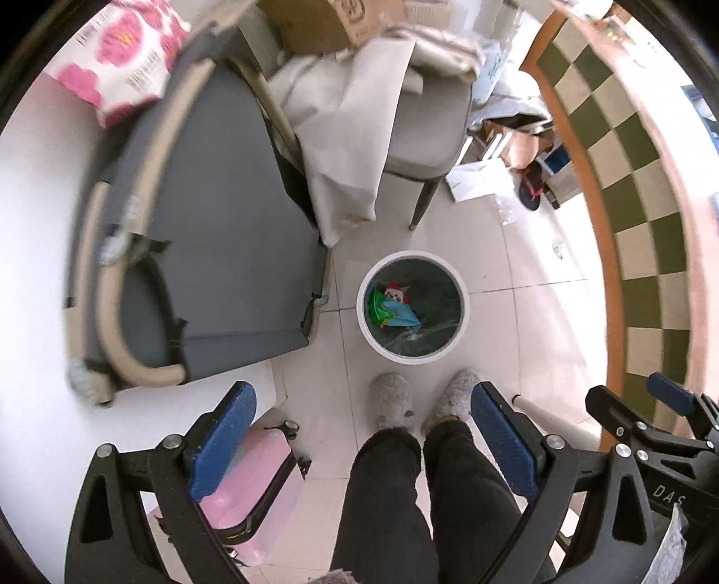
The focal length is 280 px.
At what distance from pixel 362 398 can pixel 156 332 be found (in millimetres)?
682

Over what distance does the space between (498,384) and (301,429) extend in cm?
65.8

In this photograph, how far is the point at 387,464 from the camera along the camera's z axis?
1.650 feet

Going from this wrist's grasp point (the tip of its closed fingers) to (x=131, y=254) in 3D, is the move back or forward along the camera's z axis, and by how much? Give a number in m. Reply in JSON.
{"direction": "forward", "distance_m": 0.028}

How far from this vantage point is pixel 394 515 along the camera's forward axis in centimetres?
33.7

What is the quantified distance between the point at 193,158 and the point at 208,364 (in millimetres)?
233

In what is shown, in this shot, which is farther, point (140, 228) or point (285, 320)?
point (285, 320)

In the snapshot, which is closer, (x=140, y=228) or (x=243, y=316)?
(x=140, y=228)

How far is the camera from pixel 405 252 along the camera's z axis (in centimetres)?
57.1

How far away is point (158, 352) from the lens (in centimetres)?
21.8

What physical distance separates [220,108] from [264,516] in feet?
2.330

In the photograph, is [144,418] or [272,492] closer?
[144,418]

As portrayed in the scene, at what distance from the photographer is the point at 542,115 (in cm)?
63.6

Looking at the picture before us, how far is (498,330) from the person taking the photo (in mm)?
800

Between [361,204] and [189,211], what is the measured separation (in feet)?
1.243

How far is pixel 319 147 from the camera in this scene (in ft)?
1.320

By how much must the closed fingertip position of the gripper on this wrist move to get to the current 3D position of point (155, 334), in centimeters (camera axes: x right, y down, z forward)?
(-20.0, -0.3, 8.3)

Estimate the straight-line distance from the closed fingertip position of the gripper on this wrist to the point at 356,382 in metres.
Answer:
0.712

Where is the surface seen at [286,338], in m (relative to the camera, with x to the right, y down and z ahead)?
(-0.160, 0.080, 0.588)

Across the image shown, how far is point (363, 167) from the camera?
43.1 cm

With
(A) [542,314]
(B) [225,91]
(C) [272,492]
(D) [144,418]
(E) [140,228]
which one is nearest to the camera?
(E) [140,228]

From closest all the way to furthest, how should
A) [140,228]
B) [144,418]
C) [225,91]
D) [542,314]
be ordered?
[140,228] < [225,91] < [144,418] < [542,314]

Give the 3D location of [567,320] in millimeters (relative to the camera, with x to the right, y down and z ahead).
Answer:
(750, 67, 786)

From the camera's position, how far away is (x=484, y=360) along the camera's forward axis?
798 mm

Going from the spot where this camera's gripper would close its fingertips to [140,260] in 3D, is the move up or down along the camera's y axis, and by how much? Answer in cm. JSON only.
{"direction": "up", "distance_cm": 7.1}

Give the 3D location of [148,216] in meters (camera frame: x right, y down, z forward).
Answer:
(-0.164, -0.066, 0.160)

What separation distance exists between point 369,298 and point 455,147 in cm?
38.6
